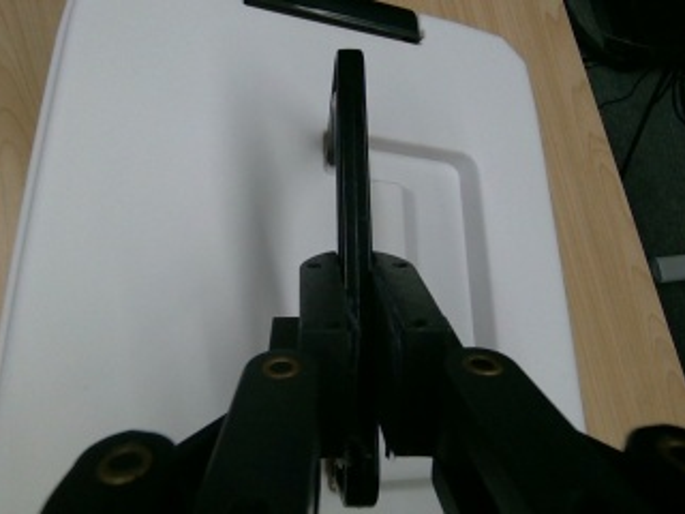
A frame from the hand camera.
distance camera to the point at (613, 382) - 0.37 m
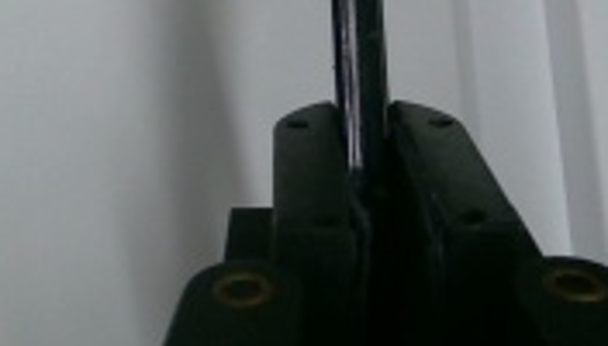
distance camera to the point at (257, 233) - 0.09 m
